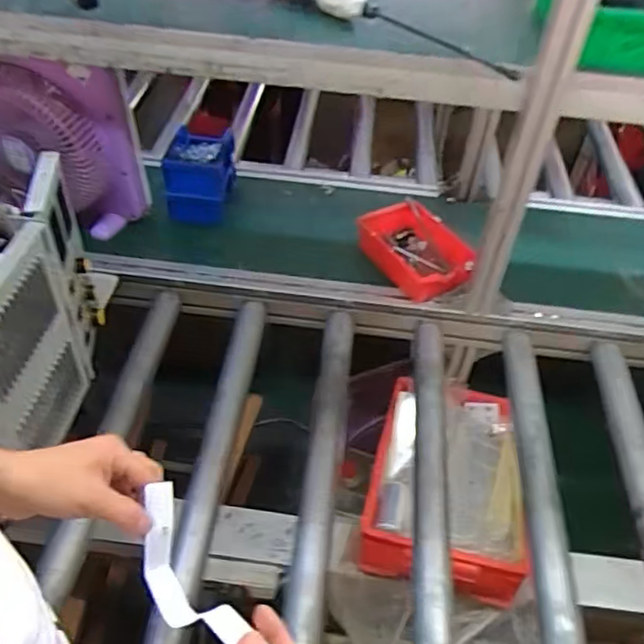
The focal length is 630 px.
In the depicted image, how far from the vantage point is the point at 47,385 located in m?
0.903

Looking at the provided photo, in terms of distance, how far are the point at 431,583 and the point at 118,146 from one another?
846 mm

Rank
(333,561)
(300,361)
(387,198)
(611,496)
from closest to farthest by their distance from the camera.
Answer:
(333,561) < (387,198) < (611,496) < (300,361)

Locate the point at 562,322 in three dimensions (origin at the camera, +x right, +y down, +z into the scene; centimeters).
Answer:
(40.9, 0.1, 106.4)

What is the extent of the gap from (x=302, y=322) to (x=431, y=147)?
3.300ft

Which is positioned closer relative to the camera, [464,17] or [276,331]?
[464,17]

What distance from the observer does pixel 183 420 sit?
68.66 inches

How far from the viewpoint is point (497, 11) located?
1003 millimetres

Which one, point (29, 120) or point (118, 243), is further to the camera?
point (118, 243)

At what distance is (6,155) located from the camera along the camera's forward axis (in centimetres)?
105.6

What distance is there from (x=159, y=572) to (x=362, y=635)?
626 mm

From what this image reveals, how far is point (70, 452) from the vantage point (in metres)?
0.471

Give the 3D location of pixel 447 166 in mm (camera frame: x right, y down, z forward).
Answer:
(392, -486, 1952)

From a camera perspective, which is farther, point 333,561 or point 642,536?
point 333,561

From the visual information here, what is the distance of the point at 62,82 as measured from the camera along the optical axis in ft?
3.260

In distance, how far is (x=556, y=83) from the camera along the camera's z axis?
0.822 meters

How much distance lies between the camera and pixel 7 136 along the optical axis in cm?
103.2

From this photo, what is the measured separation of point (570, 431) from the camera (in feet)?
5.485

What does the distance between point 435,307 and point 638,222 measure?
544 millimetres

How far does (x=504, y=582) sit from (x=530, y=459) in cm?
17.7

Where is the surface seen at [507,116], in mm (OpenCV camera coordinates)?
(377, -416, 1268)

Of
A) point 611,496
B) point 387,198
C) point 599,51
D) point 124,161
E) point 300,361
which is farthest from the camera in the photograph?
point 300,361

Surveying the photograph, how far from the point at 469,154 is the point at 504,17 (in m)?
0.298
